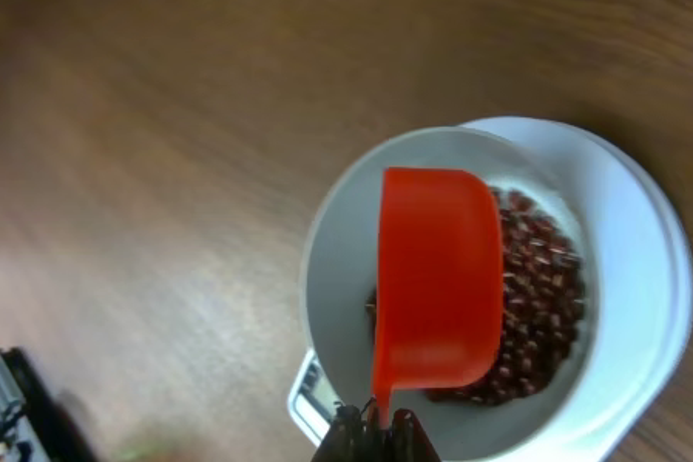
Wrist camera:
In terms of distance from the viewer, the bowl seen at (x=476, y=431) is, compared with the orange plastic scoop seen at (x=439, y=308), farther.
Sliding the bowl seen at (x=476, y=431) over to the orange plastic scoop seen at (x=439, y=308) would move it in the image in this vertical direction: up.
